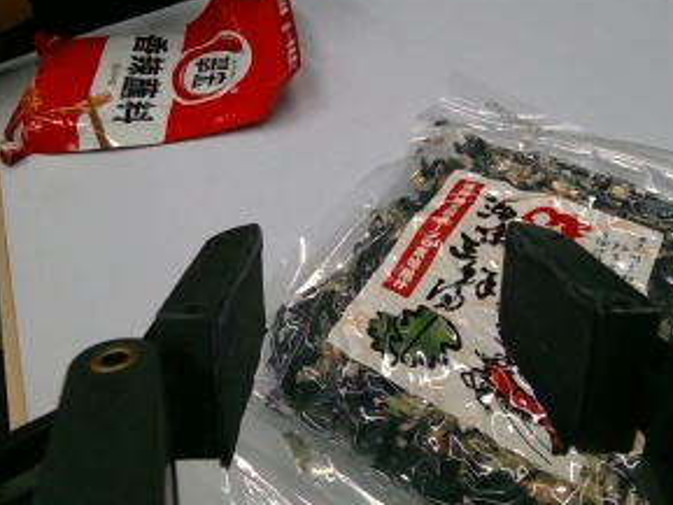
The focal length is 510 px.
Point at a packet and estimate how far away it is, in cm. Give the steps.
Pixel: (147, 89)
Edge pixels: (11, 117), (296, 36)
Size in pixels = √((296 − 11)² + (117 − 36)²) = 296 px
True size ≈ 20.2 cm
Depth = focal length × true size ÷ size in pixels = 510 × 20.2 ÷ 296 = 34.8 cm
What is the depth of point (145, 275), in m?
0.26
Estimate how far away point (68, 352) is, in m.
0.23
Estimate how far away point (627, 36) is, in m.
0.35
